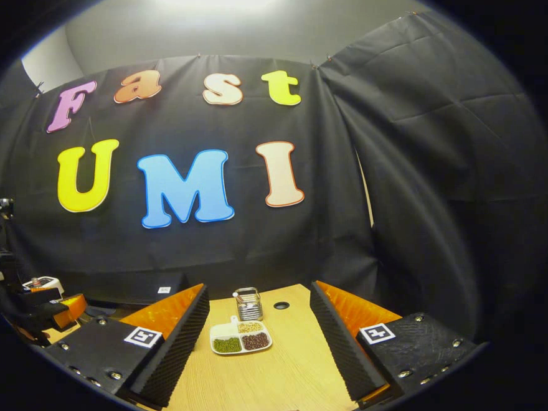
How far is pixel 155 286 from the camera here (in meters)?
0.393

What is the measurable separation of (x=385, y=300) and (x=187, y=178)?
1038 millimetres

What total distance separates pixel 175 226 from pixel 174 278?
7.89 inches

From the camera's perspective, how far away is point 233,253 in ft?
2.130

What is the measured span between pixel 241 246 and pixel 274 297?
0.796 ft

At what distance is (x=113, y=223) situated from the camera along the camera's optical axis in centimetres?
50.4

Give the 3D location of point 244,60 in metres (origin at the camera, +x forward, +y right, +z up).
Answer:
(0.697, -0.120, 0.780)

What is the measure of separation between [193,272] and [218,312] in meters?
0.178

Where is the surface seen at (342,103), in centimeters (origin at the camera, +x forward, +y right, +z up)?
(79.4, 33.6, 54.5)

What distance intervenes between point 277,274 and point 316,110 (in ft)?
2.658

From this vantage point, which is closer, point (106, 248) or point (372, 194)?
point (106, 248)

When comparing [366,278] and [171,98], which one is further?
[366,278]

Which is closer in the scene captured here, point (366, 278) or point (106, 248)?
point (106, 248)

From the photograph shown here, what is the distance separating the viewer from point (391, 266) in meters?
0.729

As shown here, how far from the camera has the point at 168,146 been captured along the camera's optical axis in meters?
0.581

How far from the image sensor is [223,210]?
640mm

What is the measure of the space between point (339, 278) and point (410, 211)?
0.438 meters

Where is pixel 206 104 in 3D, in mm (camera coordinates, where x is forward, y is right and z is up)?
(632, -248, 438)

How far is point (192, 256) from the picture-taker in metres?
0.600

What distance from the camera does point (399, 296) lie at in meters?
0.680

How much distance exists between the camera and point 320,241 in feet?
2.601
